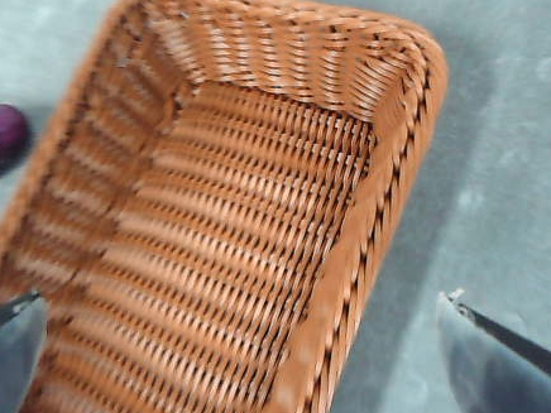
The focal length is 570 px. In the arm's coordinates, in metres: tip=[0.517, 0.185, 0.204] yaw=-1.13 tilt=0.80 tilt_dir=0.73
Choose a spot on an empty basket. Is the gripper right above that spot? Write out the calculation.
Empty basket: at (345, 62)
Going straight down, the gripper lands at: (325, 359)
Error right in the image ~ 0.014 m
Error up in the image ~ 0.150 m
Image right, in the arm's axes = (cos(yaw), sin(yaw)) = (cos(-1.13), sin(-1.13)) = (0.427, -0.904)
Image up, in the arm's axes = (-sin(yaw), cos(yaw)) = (0.904, 0.427)
Move = error right * image right + error up * image up = 0.014 * (0.427, -0.904) + 0.150 * (0.904, 0.427) = (0.142, 0.051) m
Target = tip + move = (0.517, 0.185) + (0.142, 0.051) = (0.659, 0.236) m
Length of the move = sqrt(0.142**2 + 0.051**2) = 0.151 m
Lined up (within 0.02 m)? 0.151 >= 0.02, so no
